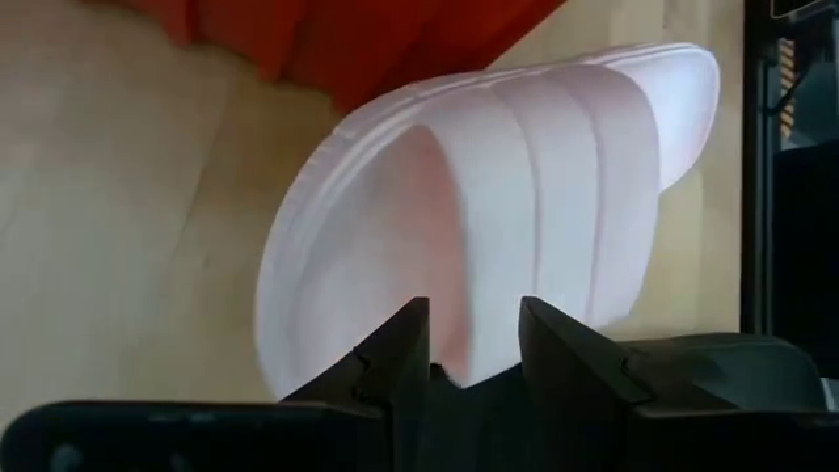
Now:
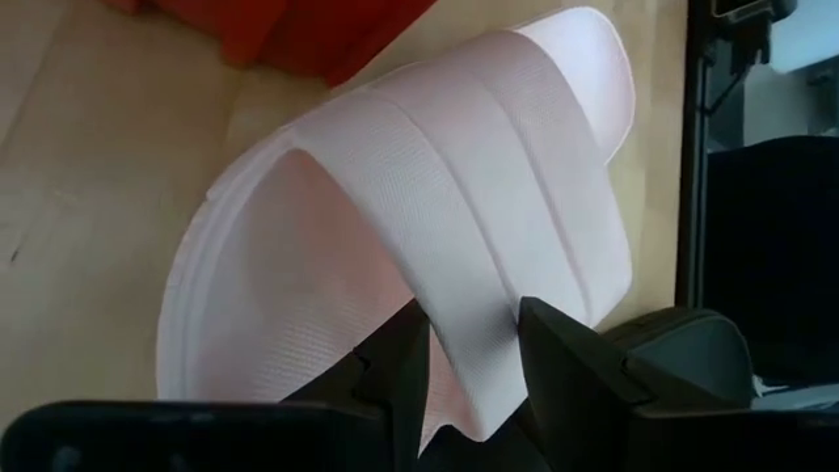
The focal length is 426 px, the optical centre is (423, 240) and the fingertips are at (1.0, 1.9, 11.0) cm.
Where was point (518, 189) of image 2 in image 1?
[579, 203]
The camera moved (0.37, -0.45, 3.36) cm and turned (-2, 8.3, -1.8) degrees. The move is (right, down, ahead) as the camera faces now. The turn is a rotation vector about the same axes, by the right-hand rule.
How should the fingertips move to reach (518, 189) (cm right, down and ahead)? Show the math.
Match in image 1: (579, 203)
Lens distortion: small, but there's too little parallax to triangulate reliably
Estimated depth ≈ 11.1 cm
Right of the camera = (x - centre x) * depth / focal length = (518 - 423) * 11.1 / 426 = 2.5 cm
Down from the camera = (y - centre y) * depth / focal length = (189 - 240) * 11.1 / 426 = -1.3 cm
From the fingertips = (right, down, depth) - fingertips = (2.5, -1.3, 11.1) - (1.0, 1.9, 11.0) = (1.5, -3.2, 0.1) cm
Is that point where the fingertips would close? no
